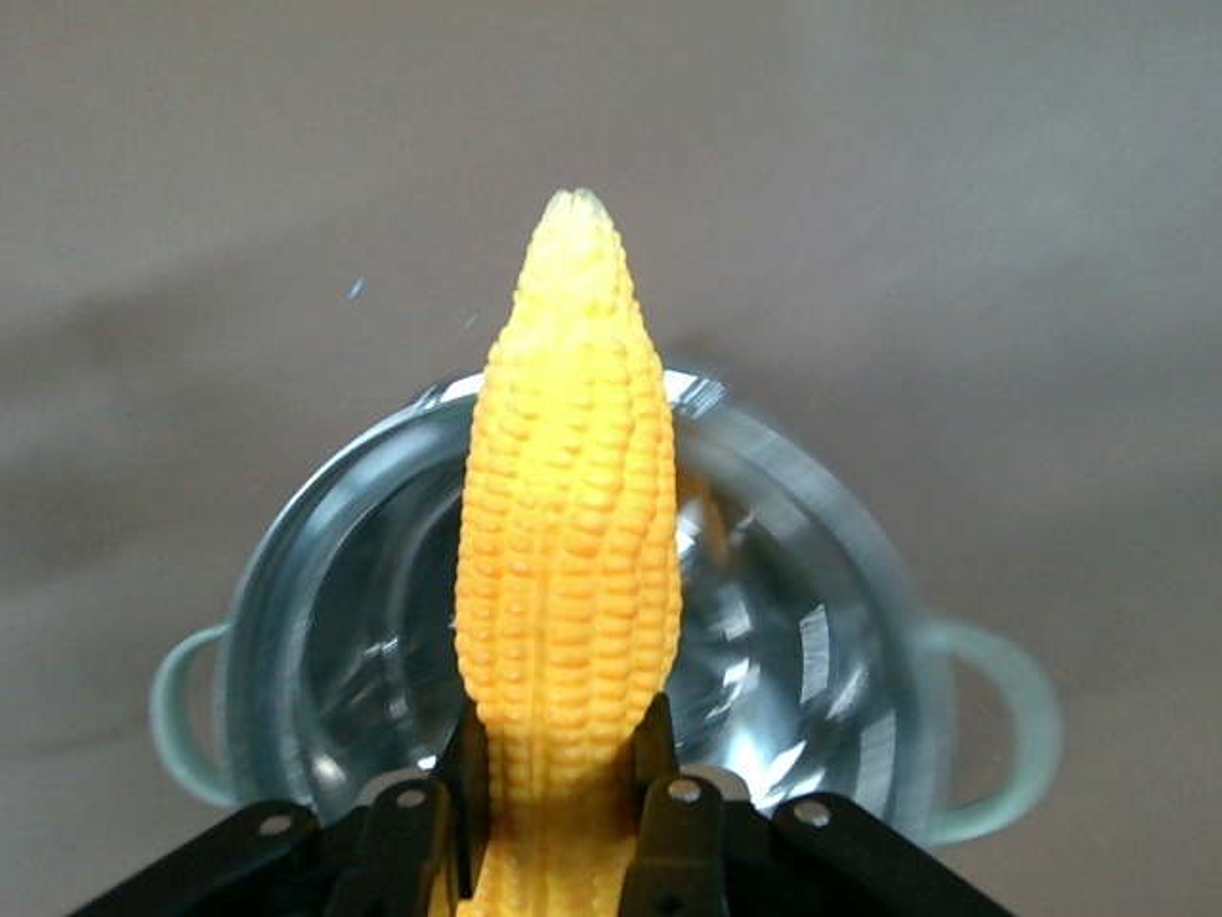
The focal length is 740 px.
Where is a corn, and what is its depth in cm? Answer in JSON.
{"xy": [566, 593], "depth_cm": 13.6}
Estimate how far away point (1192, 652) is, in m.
0.336
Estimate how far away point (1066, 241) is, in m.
0.328
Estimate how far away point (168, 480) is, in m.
0.393
